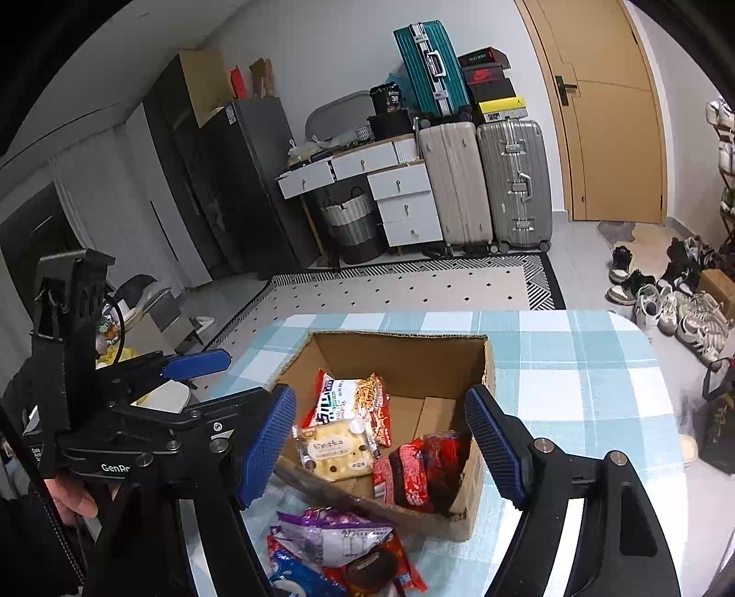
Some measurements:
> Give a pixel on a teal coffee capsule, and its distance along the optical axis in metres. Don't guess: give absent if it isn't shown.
absent
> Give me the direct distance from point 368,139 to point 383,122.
0.206 m.
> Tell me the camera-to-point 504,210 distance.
1.327 m.
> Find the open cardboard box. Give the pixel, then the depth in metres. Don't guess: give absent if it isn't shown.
487,362, 0.205 m
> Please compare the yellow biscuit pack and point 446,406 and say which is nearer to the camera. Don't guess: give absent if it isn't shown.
The yellow biscuit pack.
